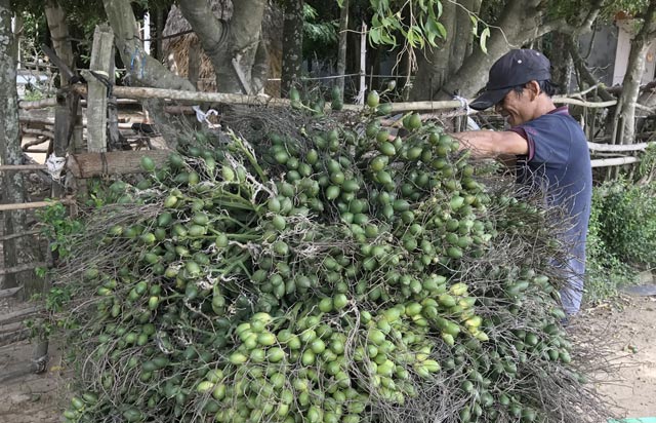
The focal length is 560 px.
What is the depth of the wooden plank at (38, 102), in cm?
404.3
